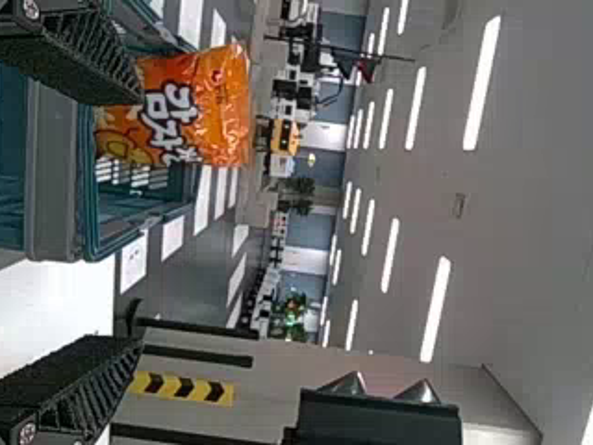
The distance from the camera to point (x=534, y=258) is 276 centimeters.
The vector from point (x=390, y=382) to point (x=438, y=418) has a length of 113 centimeters.
Subtracting the depth of point (x=438, y=418) from that of point (x=165, y=269) gives 160 centimeters.
Measured point to point, point (x=165, y=269) and point (x=534, y=258) are 280 centimeters apart.
Going straight from point (x=323, y=390) to point (x=232, y=297) covers 580 centimeters.
